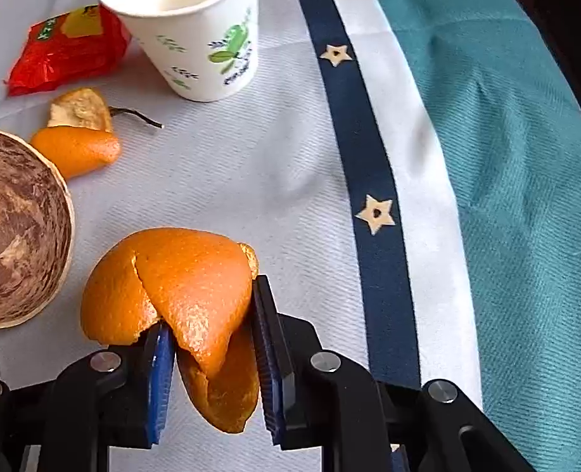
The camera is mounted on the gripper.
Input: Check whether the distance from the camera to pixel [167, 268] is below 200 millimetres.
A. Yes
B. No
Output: A
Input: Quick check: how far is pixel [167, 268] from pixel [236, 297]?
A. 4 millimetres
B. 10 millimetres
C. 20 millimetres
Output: C
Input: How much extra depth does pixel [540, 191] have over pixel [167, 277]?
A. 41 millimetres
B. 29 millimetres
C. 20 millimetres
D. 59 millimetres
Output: D
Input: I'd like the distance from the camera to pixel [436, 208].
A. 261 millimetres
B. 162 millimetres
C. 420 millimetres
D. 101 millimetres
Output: B
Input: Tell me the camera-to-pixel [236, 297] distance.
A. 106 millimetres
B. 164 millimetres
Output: A
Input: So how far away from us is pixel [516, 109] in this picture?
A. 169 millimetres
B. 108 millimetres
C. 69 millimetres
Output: A
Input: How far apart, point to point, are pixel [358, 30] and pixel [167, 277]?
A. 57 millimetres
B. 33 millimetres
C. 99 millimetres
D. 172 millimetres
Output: D
